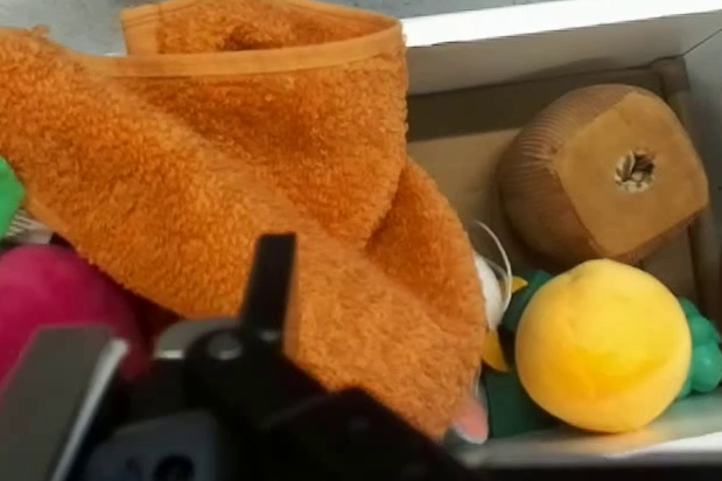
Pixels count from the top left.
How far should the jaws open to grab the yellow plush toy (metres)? roughly 0.07 m
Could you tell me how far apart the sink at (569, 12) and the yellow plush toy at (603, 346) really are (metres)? roughly 0.13 m
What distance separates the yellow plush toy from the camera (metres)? roughly 0.31 m
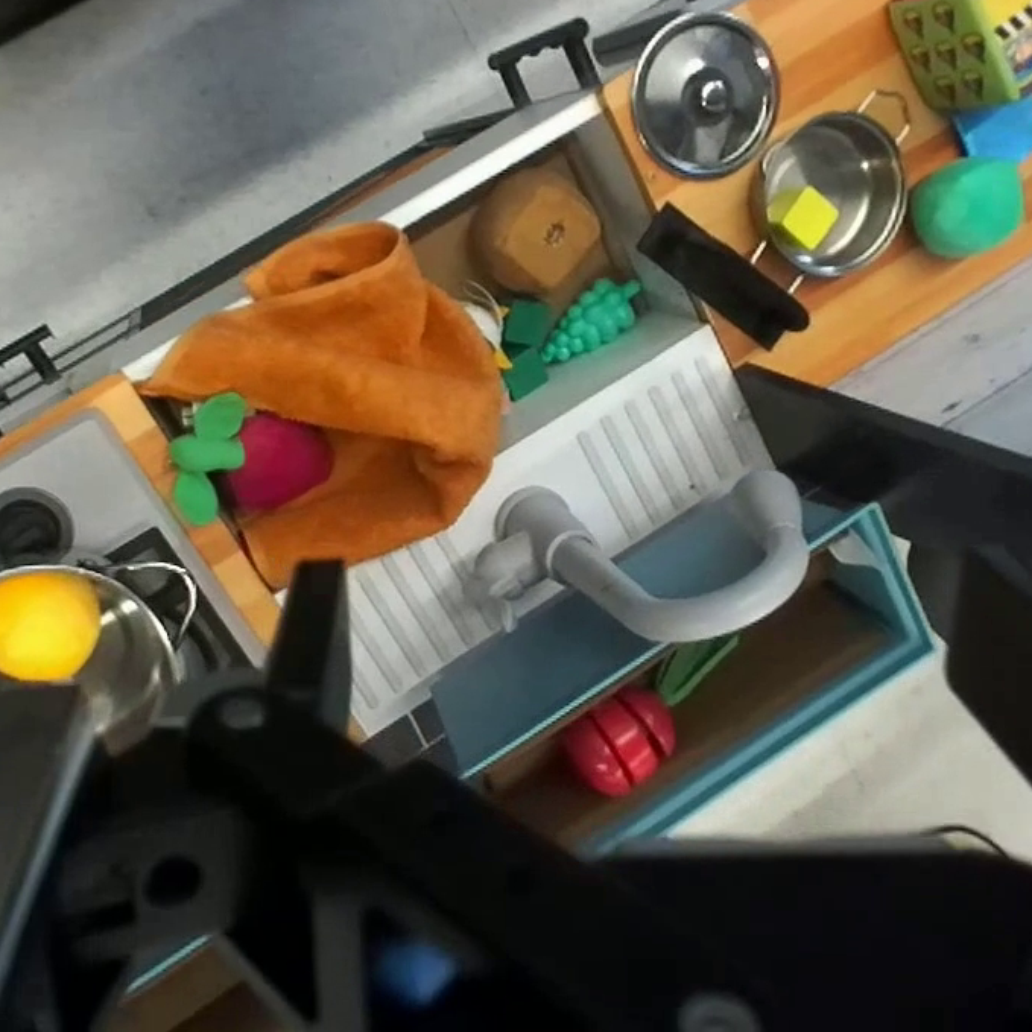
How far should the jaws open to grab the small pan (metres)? roughly 0.09 m
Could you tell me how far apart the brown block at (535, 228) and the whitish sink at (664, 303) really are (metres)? roughly 0.11 m
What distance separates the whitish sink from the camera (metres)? roughly 0.74 m
